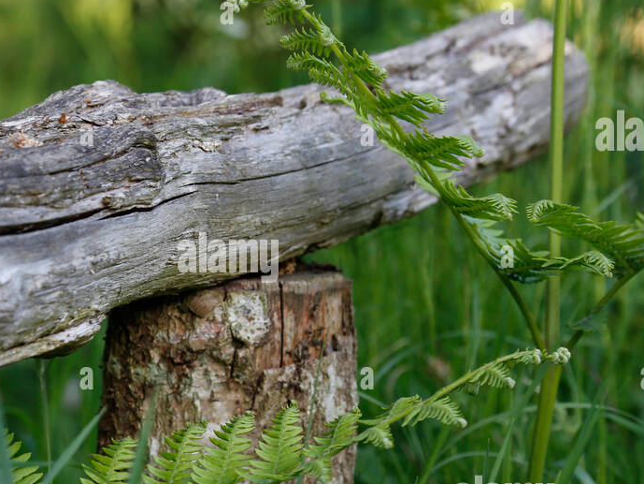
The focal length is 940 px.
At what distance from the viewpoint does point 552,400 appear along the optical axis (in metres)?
1.45

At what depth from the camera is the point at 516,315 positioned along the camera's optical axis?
6.88 ft

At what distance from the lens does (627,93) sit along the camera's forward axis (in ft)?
9.09

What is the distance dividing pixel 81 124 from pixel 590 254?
721mm

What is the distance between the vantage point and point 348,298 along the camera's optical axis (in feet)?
5.02

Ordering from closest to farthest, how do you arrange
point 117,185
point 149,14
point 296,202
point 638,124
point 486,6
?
point 117,185 → point 296,202 → point 638,124 → point 486,6 → point 149,14

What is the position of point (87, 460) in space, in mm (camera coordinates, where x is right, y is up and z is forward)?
(-468, -435, 1824)

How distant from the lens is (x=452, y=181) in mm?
1322

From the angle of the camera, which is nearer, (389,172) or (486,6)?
(389,172)

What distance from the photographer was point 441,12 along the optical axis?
2.25 m

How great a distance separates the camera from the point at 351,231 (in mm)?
1596

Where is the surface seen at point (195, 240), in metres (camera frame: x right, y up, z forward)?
(-0.18, 0.00, 1.33)

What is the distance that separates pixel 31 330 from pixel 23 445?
1.29 m

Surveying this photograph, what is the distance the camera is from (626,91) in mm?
2743

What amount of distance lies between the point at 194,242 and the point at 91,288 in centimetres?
19

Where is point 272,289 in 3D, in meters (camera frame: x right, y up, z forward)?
(-0.08, -0.07, 1.42)

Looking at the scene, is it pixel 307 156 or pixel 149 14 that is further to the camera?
pixel 149 14

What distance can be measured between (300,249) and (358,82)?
0.33m

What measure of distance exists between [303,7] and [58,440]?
119 centimetres

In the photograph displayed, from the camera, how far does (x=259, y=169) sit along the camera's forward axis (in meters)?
1.41

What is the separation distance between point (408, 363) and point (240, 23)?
90.6 inches

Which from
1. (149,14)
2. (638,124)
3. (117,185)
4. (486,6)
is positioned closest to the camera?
(117,185)

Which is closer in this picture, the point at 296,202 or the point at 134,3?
the point at 296,202
